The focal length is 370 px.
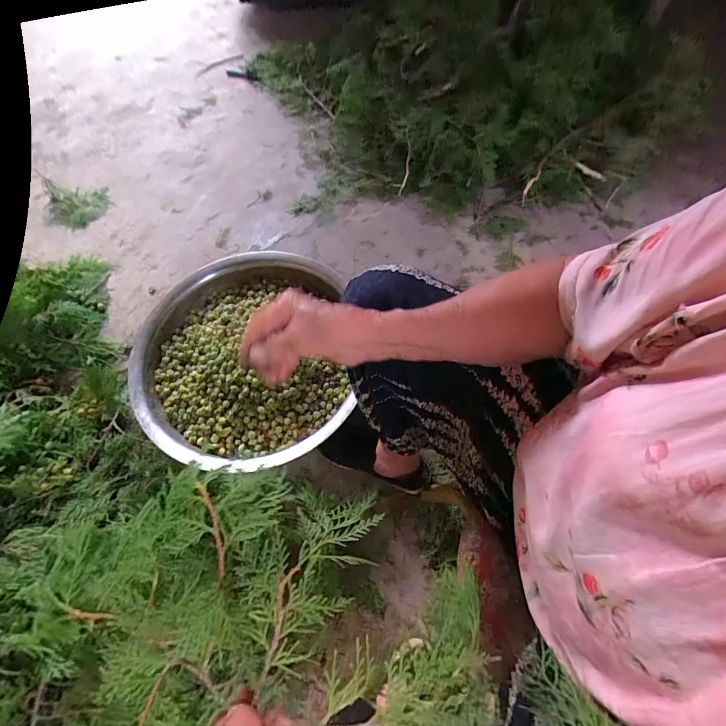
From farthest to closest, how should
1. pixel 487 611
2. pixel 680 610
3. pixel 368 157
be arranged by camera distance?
1. pixel 368 157
2. pixel 487 611
3. pixel 680 610

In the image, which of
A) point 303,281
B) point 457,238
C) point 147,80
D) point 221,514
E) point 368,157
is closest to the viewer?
point 221,514

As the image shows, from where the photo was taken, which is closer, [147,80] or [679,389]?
[679,389]

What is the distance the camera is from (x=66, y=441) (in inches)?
27.49

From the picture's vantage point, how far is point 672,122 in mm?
990

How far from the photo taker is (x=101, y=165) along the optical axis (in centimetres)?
109.0

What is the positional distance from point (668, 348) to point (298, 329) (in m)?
0.267

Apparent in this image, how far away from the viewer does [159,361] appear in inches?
28.54

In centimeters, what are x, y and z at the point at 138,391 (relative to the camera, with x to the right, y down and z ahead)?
(-40.7, 5.3, 66.2)

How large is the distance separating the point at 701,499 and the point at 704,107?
1.359 m

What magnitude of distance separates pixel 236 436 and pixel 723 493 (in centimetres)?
63.0

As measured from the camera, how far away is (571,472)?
273 mm

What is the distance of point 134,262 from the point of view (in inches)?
37.91

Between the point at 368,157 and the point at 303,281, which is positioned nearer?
the point at 303,281

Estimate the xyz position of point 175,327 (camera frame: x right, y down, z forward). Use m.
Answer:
(-0.389, -0.075, 0.758)

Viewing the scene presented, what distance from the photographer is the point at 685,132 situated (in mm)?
1016

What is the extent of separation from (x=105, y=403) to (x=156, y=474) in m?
0.192

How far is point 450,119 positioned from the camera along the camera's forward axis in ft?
3.235

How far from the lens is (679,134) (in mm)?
1019

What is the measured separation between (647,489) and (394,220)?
91.0cm

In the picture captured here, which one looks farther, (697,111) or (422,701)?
(697,111)

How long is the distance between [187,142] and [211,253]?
1.527 feet

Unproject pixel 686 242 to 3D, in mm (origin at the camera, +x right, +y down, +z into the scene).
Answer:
(197, -74, 223)
